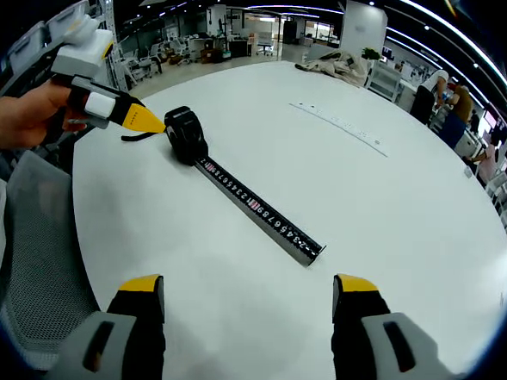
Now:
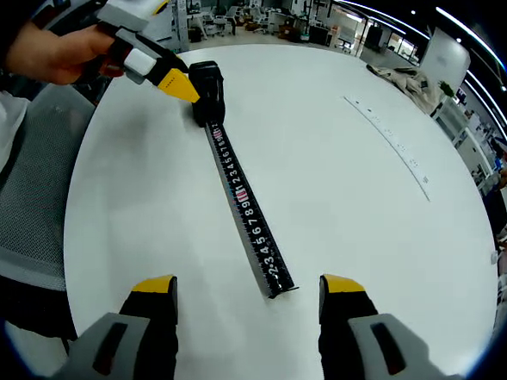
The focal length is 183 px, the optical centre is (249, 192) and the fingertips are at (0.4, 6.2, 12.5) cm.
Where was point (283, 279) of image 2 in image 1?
[312, 246]
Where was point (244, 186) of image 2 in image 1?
[252, 198]
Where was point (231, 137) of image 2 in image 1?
[220, 166]
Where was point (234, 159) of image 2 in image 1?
[235, 181]
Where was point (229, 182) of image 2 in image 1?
[239, 199]
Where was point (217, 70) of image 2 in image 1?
[192, 113]
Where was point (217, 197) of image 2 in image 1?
[235, 214]
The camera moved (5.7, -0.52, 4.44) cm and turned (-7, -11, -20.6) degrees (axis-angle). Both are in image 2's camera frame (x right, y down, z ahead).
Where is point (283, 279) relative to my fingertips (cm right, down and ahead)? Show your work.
In image 1: (312, 246)
Lens distortion: small
Without the rotation = (312, 246) rotated by (7, 11, 20.6) degrees = (330, 252)
Shift in x = 330 - 283 = 47 px
Pixels from centre = 330 - 249 = 81 px
Depth = (focal length * move right - pixels from centre * move ahead) / shift = (183 * 5.7 - 81 * 4.44) / 47 = (1043.1 - 359.64) / 47 = 683.46 / 47 = 14.5 cm
Right of the camera: about 3.0 cm
Down from the camera: about 7.6 cm
Offset = (right, down, depth) - fingertips = (3.0, 7.6, 14.5) - (0.4, 6.2, 12.5) = (2.6, 1.4, 2.0) cm
Is that point where the fingertips would close? no
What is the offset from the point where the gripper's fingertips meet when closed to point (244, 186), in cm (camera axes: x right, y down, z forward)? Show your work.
In image 1: (252, 198)
Lens distortion: small
Without the rotation = (252, 198) rotated by (7, 11, 20.6) degrees = (289, 183)
Shift in x = 289 - 244 = 45 px
Pixels from centre = 289 - 249 = 40 px
Depth = (focal length * move right - pixels from centre * move ahead) / shift = (183 * 5.7 - 40 * 4.44) / 45 = (1043.1 - 177.6) / 45 = 865.5 / 45 = 19.2 cm
Right of the camera = (x - centre x) * depth / focal length = (244 - 249) * 19.2 / 183 = -0.5 cm
Down from the camera = (y - centre y) * depth / focal length = (186 - 192) * 19.2 / 183 = -0.6 cm
Offset = (right, down, depth) - fingertips = (-0.5, -0.6, 19.2) - (0.4, 6.2, 12.5) = (-0.9, -6.8, 6.7) cm
Is that point where the fingertips would close? no
